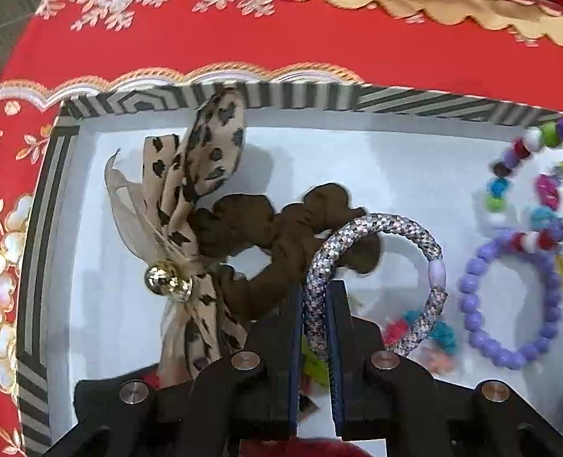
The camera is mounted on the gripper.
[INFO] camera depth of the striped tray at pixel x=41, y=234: 14.2 cm.
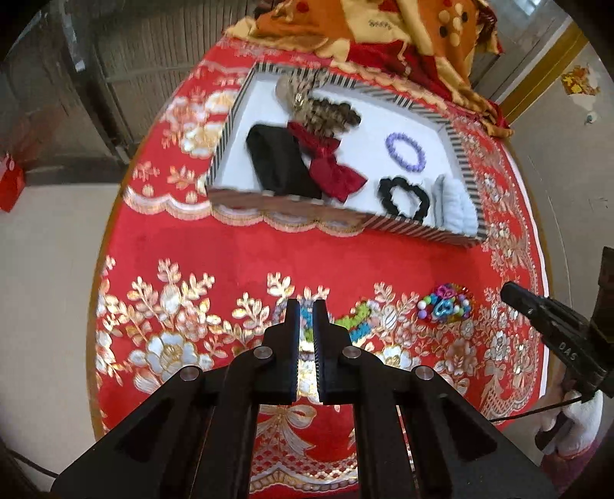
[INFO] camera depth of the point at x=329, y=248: 22.8 cm.
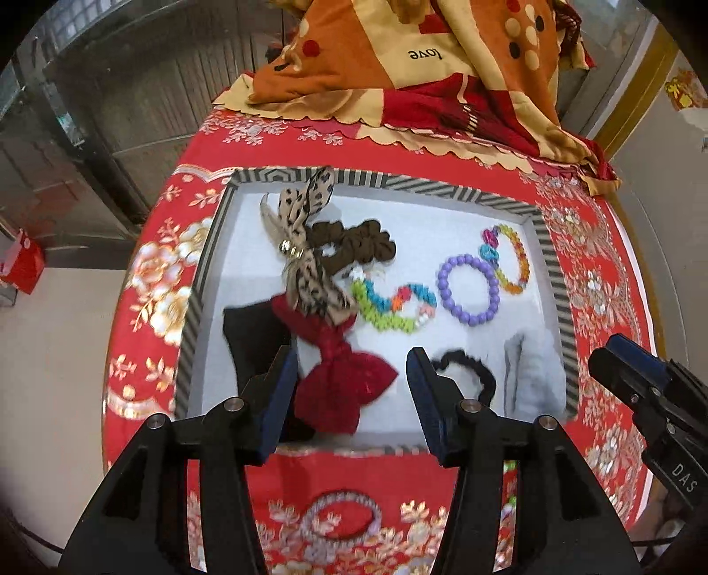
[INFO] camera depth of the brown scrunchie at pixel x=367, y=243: 22.2 cm.
